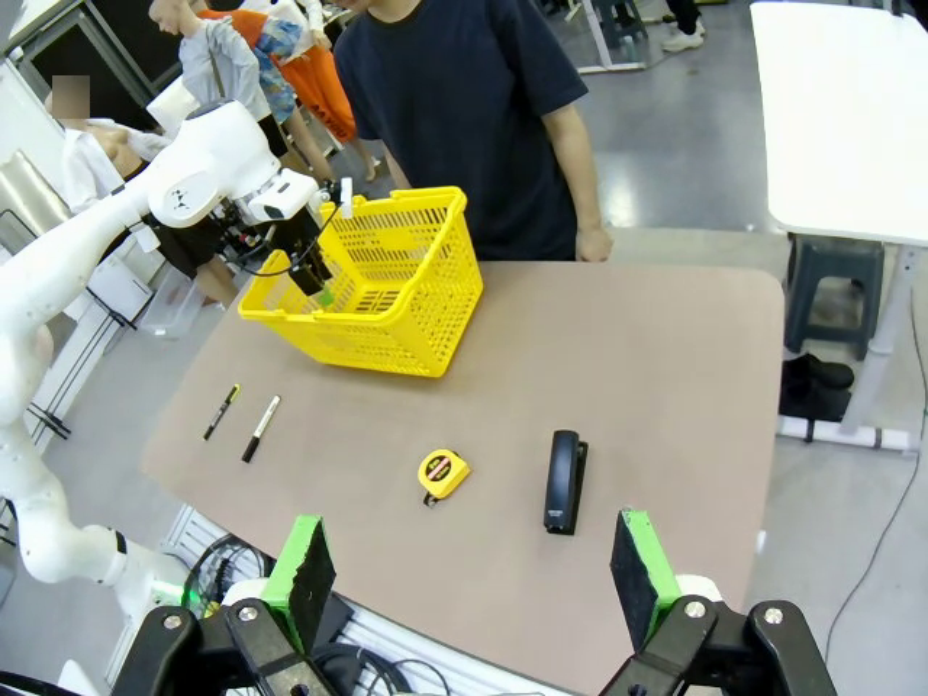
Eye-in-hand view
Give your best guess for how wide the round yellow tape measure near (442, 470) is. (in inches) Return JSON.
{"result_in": 2.3}

